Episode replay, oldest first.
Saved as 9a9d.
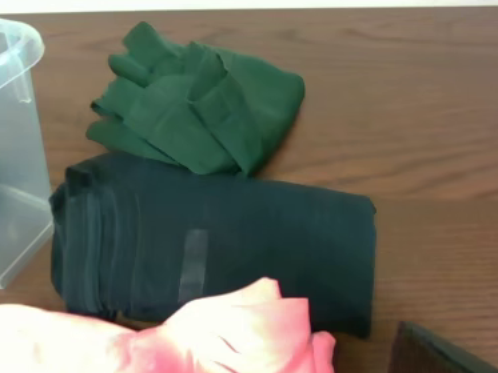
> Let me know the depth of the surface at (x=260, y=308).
~0.192 meters
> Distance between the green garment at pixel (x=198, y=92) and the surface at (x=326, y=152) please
~0.120 meters
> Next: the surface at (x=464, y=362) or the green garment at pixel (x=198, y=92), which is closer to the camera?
the surface at (x=464, y=362)
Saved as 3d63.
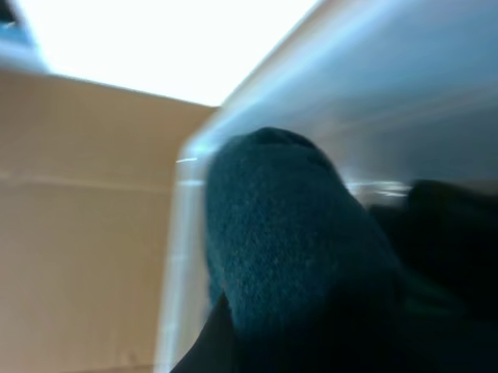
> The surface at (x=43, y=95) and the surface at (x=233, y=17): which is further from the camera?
the surface at (x=43, y=95)
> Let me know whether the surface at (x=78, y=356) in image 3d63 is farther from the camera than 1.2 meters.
no
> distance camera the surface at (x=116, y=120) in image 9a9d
~0.322 meters
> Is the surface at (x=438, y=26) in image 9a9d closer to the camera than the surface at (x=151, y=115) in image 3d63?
yes
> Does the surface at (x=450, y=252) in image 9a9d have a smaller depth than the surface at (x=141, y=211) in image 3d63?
yes
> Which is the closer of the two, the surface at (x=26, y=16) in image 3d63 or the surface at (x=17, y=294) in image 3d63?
the surface at (x=26, y=16) in image 3d63
